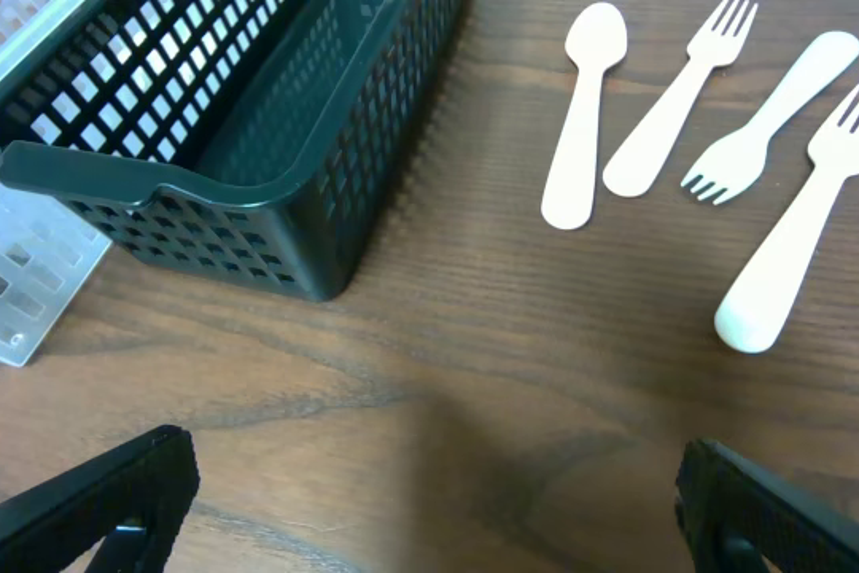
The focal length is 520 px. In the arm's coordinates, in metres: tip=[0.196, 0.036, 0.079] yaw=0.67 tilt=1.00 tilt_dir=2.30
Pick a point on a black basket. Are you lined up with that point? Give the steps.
Black basket: at (167, 175)
Going straight down, the gripper lands at: (461, 536)
Error right in the image ≈ -0.073 m
Error up in the image ≈ 0.080 m
Image right, in the arm's axes = (cos(yaw), sin(yaw)) = (cos(0.67), sin(0.67)) = (0.784, 0.621)
Image up, in the arm's axes = (-sin(yaw), cos(yaw)) = (-0.621, 0.784)
Move = error right * image right + error up * image up = -0.073 * (0.784, 0.621) + 0.080 * (-0.621, 0.784) = (-0.107, 0.017) m
Target = tip + move = (0.196, 0.036) + (-0.107, 0.017) = (0.089, 0.053) m
Distance to move = sqrt((-0.107)^2 + 0.017^2) = 0.108 m
Lined up (within 0.02 m)? 0.108 >= 0.02, so no
